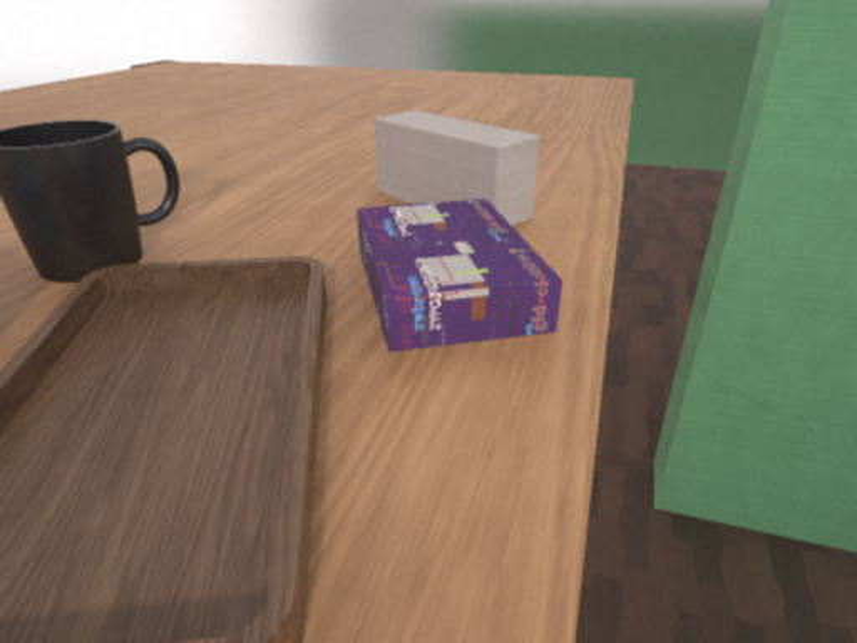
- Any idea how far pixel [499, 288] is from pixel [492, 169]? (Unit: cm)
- 17 cm
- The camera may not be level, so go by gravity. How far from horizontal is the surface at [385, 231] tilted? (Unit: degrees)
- 0 deg
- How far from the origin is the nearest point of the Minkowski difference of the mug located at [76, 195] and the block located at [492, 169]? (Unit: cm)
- 18 cm
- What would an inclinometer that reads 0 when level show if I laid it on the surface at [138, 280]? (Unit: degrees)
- 90 deg
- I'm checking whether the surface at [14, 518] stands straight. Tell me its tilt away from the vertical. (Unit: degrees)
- 90 deg
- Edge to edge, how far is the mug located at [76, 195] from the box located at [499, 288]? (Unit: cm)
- 14 cm
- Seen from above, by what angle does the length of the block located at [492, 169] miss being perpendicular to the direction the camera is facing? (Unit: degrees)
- 47 deg
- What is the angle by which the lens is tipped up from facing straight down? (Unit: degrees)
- 60 deg
